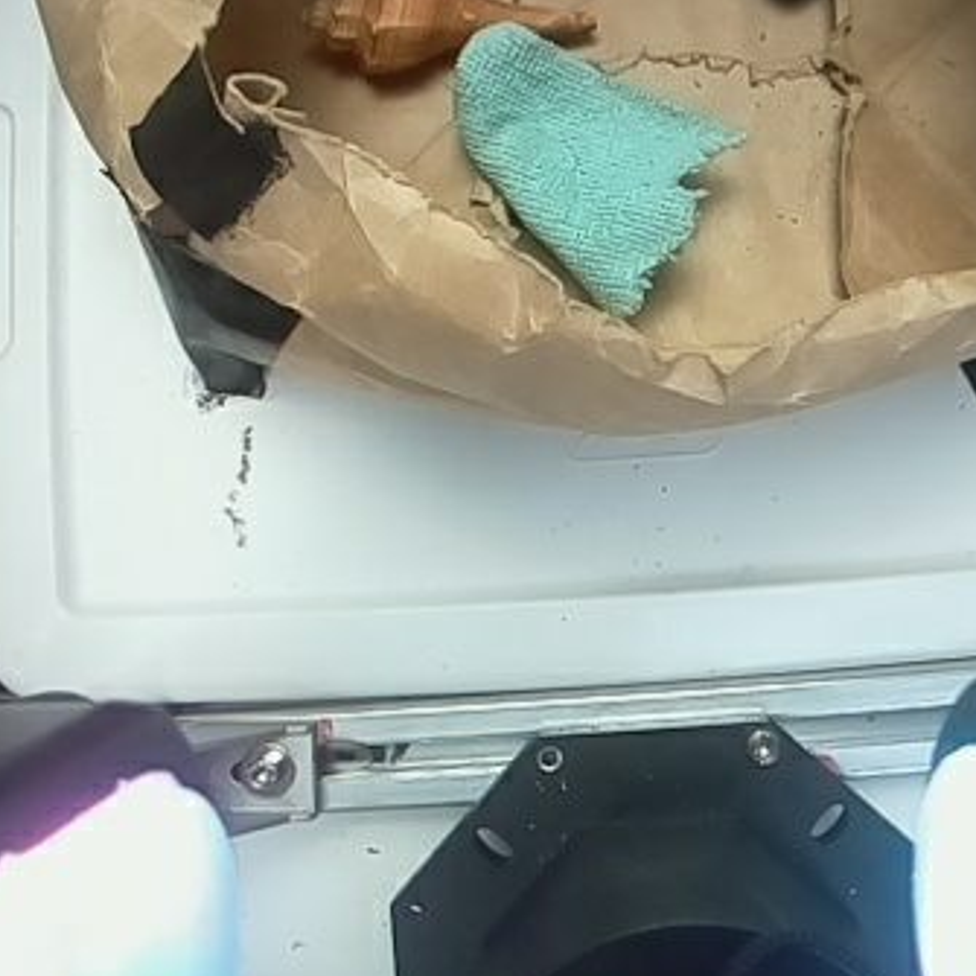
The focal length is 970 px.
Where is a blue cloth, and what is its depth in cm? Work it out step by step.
Position in the image: (587, 155)
Edge pixels: (454, 97), (693, 232)
Size in pixels = √((693 − 454)² + (232 − 97)²) = 274 px
Actual size ≈ 7.8 cm
Distance = focal length × actual size ÷ size in pixels = 970 × 7.8 ÷ 274 = 27.6 cm
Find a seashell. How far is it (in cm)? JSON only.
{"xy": [418, 16], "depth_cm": 27.7}
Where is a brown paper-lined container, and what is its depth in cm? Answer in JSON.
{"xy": [962, 120], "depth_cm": 29.4}
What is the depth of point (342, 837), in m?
0.285
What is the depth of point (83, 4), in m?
0.195
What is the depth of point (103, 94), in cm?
18.9
